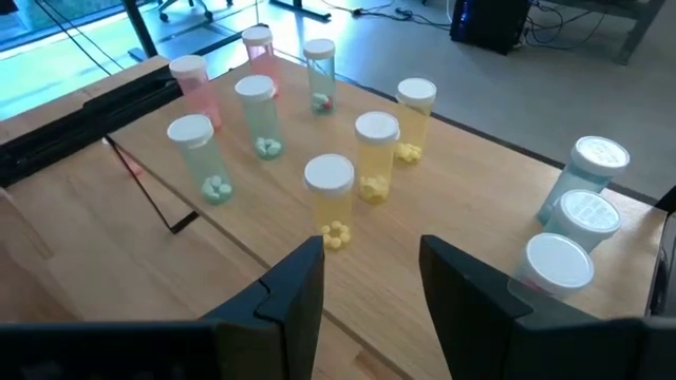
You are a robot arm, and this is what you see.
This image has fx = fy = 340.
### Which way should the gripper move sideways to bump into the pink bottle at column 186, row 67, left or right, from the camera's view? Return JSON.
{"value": "left"}

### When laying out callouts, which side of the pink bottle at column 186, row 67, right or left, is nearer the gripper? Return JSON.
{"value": "right"}

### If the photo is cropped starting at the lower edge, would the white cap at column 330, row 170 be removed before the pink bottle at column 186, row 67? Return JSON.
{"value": "yes"}

